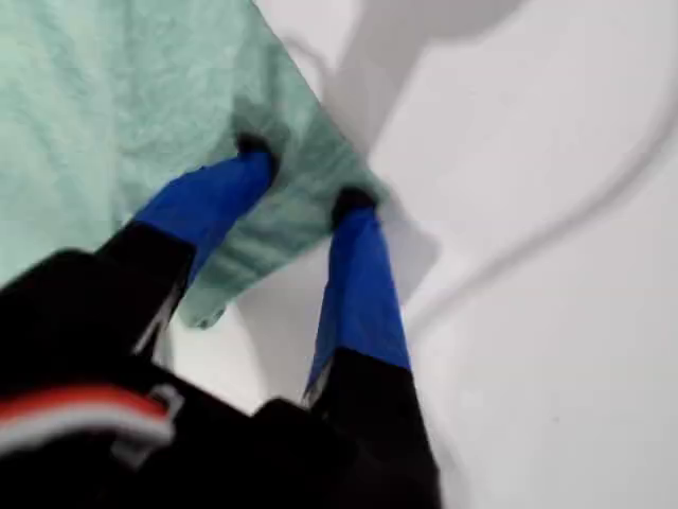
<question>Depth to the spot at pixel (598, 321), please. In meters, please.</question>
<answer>0.199 m</answer>
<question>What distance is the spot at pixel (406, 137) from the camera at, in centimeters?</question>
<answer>19.7 cm</answer>
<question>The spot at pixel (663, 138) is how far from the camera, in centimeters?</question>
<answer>17.2 cm</answer>
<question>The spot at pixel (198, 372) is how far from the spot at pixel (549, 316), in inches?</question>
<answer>7.1 in</answer>
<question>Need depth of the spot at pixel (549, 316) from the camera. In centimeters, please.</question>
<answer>20.4 cm</answer>
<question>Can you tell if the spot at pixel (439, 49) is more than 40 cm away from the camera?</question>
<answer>no</answer>
